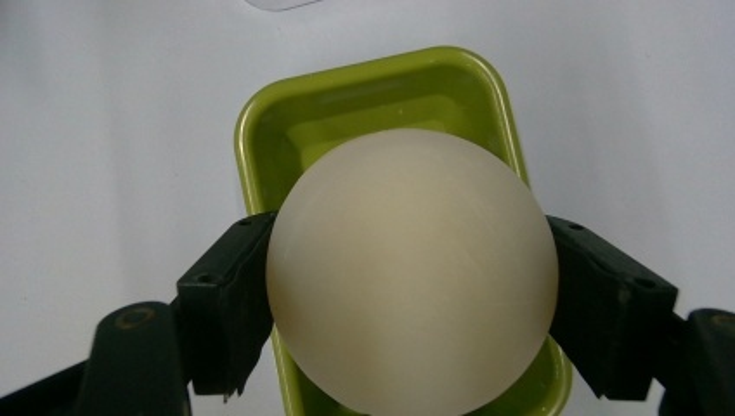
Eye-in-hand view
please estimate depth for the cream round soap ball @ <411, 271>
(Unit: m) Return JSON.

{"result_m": 0.073}

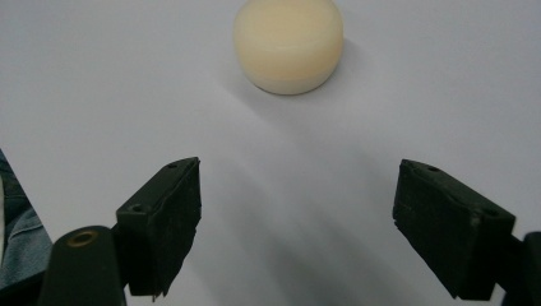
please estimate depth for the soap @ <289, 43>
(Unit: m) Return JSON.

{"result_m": 0.148}

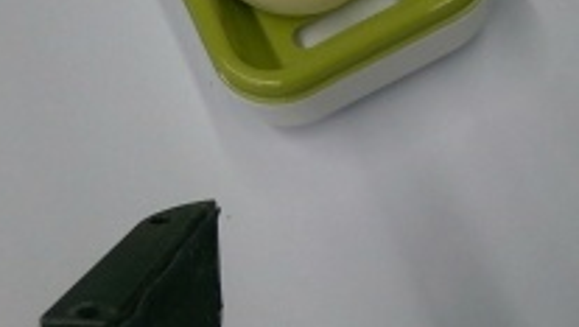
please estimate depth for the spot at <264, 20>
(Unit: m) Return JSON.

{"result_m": 0.222}

